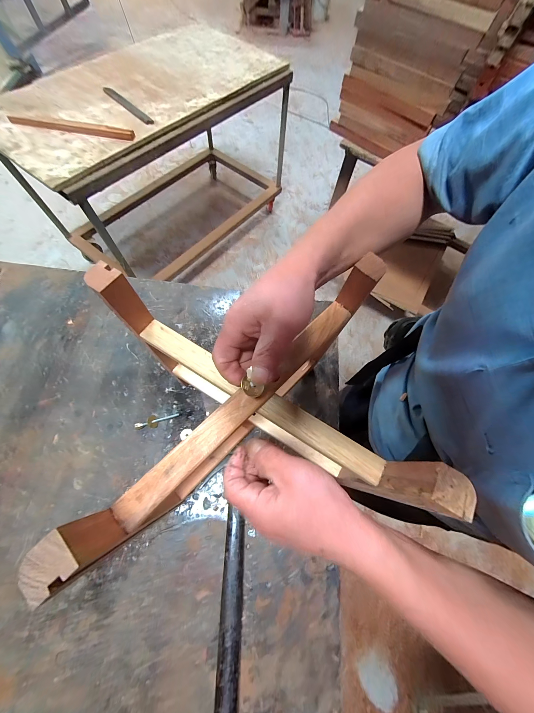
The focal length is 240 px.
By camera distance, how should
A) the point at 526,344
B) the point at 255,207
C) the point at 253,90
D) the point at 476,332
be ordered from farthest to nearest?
the point at 255,207 → the point at 253,90 → the point at 476,332 → the point at 526,344

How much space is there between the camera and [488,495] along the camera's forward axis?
204 millimetres

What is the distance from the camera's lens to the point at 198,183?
1.666 m

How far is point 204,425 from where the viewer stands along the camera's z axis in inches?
10.03

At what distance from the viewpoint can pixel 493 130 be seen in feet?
0.676

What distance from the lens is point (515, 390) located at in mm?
178

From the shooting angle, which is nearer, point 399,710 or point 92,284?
point 92,284

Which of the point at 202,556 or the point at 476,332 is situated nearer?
the point at 476,332

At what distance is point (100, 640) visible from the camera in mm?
368

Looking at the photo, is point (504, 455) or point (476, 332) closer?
point (504, 455)

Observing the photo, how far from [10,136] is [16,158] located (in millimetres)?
121

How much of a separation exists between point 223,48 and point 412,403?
1664 millimetres

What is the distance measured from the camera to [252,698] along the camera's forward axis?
0.356m

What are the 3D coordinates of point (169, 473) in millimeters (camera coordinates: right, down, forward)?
(-94, 113, 234)

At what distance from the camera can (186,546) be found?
1.389ft

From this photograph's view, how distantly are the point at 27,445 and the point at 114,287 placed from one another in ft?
1.456

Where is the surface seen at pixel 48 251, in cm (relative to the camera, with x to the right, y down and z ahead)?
(-132.2, -63.4, 146.7)

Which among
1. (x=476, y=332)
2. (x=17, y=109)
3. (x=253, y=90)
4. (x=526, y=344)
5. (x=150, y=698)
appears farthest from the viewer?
(x=253, y=90)

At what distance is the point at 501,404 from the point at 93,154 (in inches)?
45.73

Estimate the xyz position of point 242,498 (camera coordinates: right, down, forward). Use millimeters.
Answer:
(-21, 121, 207)

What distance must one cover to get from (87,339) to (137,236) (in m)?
1.289

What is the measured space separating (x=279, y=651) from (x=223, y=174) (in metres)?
2.162

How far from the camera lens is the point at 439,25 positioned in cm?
60.3
